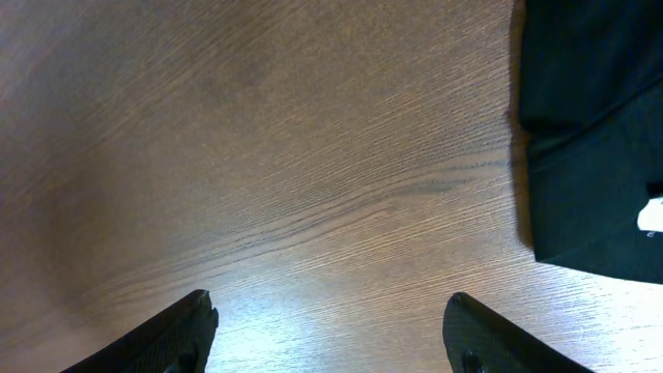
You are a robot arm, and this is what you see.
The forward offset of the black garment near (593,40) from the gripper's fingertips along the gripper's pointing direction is 0.139 metres.
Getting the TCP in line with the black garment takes 0.152 metres right and 0.067 metres up.
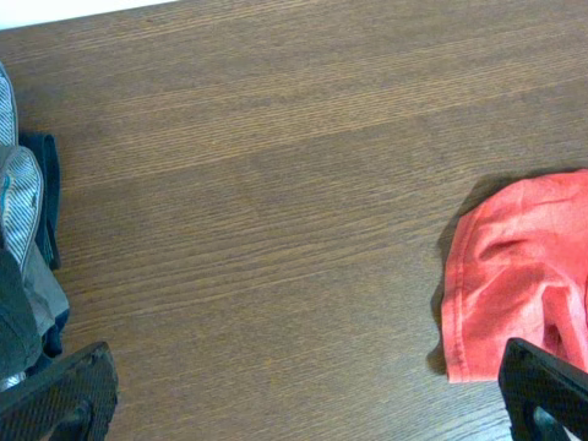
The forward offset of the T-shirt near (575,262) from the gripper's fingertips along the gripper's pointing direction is 0.199 metres.
